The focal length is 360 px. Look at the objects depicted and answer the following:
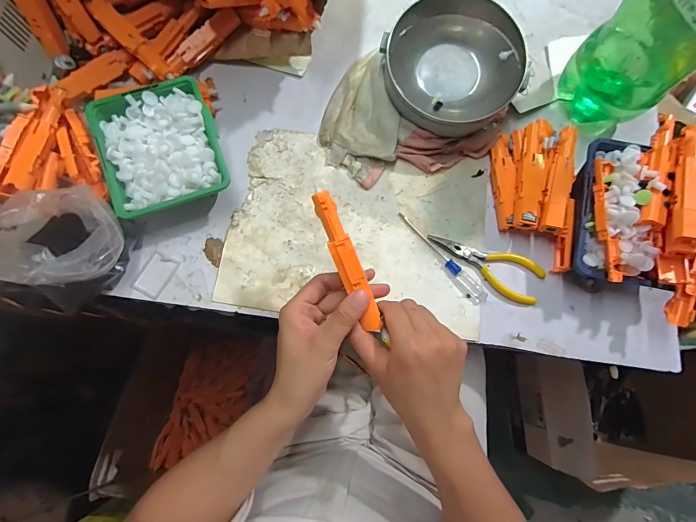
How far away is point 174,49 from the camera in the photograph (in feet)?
1.356

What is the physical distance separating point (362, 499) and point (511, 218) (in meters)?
0.329

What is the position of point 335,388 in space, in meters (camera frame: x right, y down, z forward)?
(-0.017, 0.163, 0.460)

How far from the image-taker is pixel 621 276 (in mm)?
337

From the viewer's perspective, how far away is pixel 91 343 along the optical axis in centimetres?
80.8

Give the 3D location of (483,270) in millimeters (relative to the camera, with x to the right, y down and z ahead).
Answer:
(145, 10, 386)

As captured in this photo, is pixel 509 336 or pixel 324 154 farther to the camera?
pixel 324 154

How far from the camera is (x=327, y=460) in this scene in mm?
402

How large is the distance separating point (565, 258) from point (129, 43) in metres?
0.520

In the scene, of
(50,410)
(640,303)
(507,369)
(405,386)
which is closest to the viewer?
(405,386)

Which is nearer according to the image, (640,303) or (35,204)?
(35,204)

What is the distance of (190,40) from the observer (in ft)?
1.342

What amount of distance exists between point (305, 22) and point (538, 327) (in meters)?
0.393

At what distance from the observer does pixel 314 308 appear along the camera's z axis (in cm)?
30.9

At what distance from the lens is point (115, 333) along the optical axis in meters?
0.857

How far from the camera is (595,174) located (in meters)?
0.351

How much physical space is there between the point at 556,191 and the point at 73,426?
104.9 centimetres

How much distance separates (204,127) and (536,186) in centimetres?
34.2

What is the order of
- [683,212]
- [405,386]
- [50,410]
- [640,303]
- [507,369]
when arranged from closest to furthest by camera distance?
[405,386]
[683,212]
[640,303]
[50,410]
[507,369]

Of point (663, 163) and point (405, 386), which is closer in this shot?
point (405, 386)

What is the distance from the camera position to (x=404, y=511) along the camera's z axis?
36.8cm

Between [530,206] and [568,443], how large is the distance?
0.607 meters

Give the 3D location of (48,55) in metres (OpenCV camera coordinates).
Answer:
(-0.325, -0.223, 0.389)
